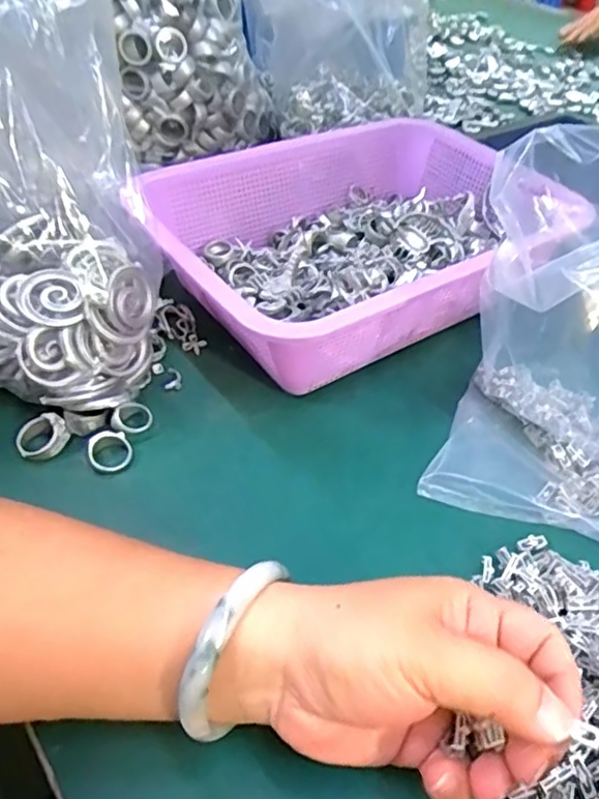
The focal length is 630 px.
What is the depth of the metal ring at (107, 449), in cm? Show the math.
Edges: (86, 451), (133, 451)
Real size ≈ 2.7 cm
Size in the image = 133 − 86 = 47 px
Distance from the camera = focal length × real size / size in the image = 630 × 2.7 / 47 = 36.2 cm
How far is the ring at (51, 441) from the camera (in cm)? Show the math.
Edges: (16, 436), (70, 436)
Real size ≈ 3.2 cm
Size in the image = 70 − 16 = 54 px
Distance from the camera = focal length × real size / size in the image = 630 × 3.2 / 54 = 37.3 cm
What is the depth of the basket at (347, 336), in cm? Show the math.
Edges: (140, 177), (492, 177)
Real size ≈ 27.3 cm
Size in the image = 492 − 140 = 352 px
Distance from the camera = focal length × real size / size in the image = 630 × 27.3 / 352 = 48.9 cm
